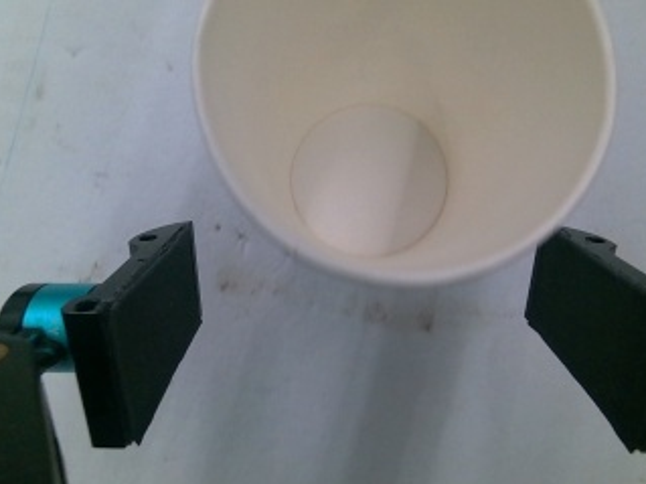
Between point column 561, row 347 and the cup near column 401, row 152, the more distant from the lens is the cup near column 401, row 152.
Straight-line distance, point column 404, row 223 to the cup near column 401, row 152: 0.025 metres.
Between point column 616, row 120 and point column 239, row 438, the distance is 0.171 metres.
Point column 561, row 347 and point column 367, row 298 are 0.070 metres apart.
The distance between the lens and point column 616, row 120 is 0.155 metres.
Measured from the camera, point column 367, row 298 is 0.150 metres away.
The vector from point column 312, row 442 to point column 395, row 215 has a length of 0.082 metres.
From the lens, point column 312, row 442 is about 0.146 metres away.
